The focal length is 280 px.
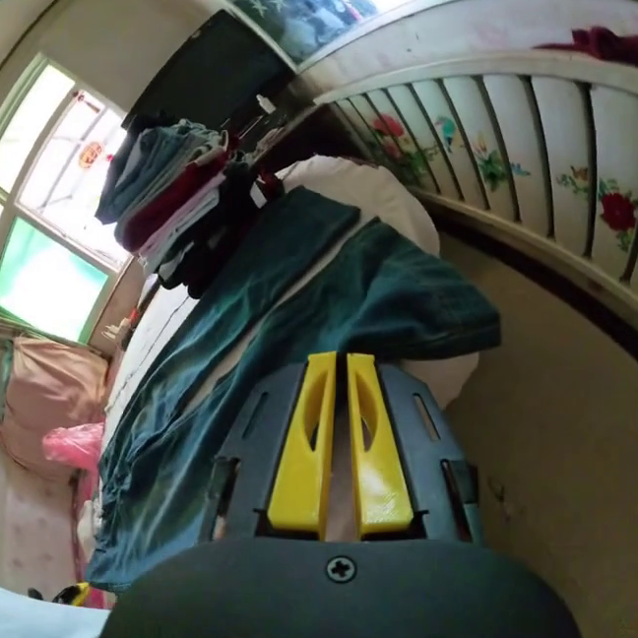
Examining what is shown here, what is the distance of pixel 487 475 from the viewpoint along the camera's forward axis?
0.711 metres

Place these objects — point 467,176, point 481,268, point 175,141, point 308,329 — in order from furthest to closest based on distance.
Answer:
point 481,268 → point 467,176 → point 175,141 → point 308,329

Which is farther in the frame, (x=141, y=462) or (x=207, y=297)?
(x=207, y=297)

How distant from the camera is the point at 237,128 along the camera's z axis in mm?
1257

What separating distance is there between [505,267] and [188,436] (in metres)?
1.269

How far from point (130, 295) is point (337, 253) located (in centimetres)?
194.9

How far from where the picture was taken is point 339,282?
0.344 meters

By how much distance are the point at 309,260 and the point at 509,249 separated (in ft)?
3.060

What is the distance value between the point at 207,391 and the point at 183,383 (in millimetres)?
111

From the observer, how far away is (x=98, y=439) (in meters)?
0.934

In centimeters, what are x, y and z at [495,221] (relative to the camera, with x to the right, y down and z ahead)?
(58.7, -35.1, 79.1)

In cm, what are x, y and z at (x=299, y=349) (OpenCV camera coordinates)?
(-2.4, 3.6, 33.6)

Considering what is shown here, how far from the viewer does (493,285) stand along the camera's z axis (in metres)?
1.023

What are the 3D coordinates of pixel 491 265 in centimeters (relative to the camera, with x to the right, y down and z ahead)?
(75.6, -25.9, 106.6)

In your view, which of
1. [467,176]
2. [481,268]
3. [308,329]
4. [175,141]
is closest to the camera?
[308,329]

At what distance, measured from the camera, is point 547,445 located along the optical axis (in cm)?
62.2

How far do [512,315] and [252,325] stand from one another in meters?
0.986

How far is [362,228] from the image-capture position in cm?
35.6

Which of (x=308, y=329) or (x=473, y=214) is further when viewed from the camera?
(x=473, y=214)

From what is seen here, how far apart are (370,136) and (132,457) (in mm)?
1366

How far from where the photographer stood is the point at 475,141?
600mm

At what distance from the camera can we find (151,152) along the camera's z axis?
506 mm

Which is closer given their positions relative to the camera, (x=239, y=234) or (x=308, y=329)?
(x=308, y=329)
